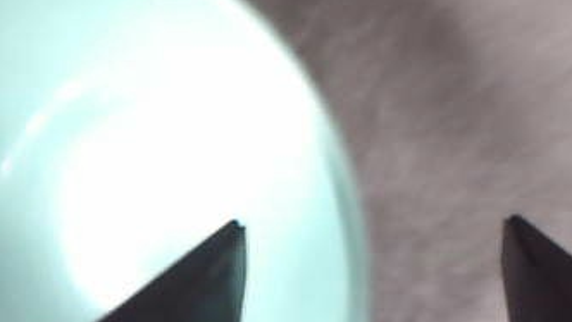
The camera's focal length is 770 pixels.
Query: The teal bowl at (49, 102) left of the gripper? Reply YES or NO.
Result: YES
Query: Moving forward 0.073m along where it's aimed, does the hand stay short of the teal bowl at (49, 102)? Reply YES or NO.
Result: NO
